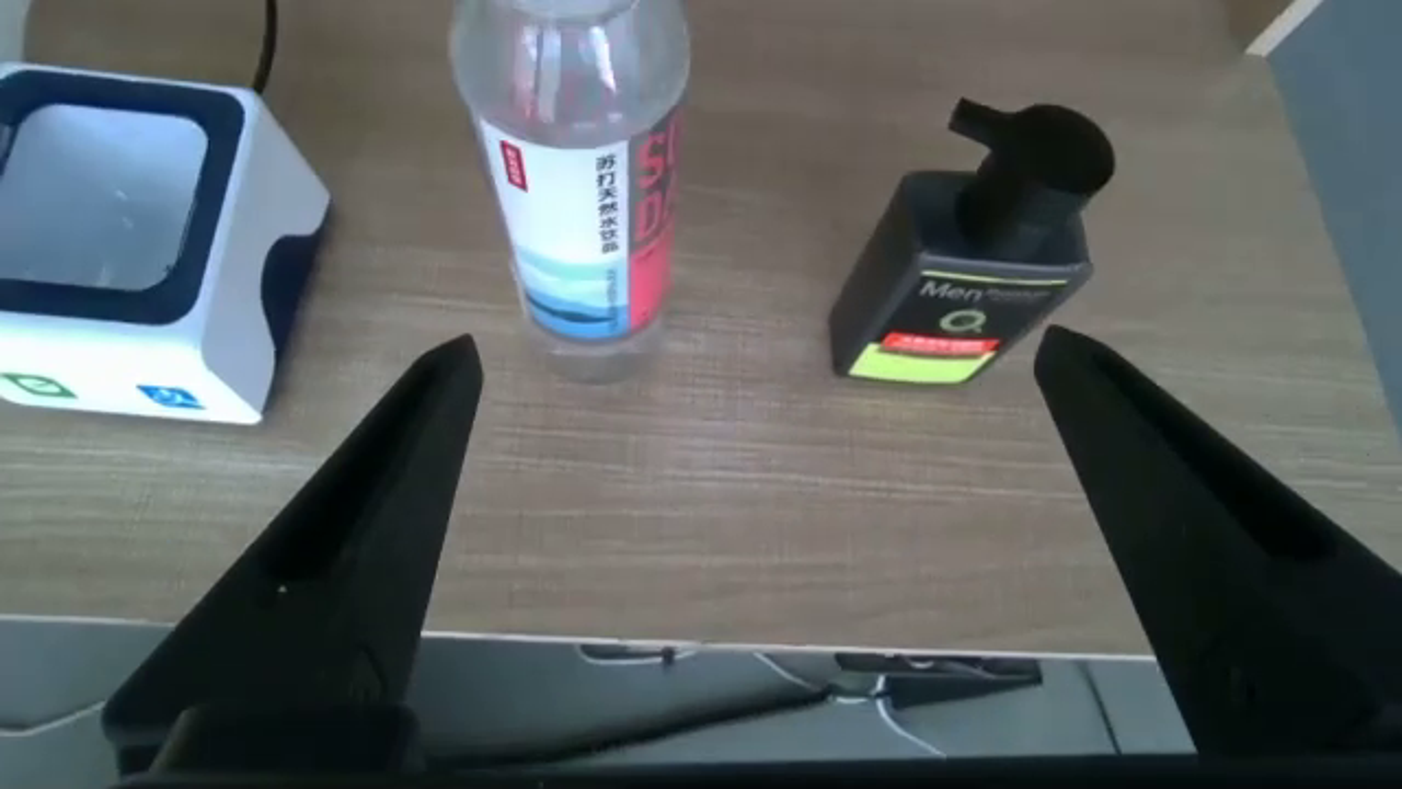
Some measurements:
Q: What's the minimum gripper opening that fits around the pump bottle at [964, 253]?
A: My estimate is 6.9 centimetres.
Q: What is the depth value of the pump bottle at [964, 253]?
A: 22.7 centimetres from the camera.
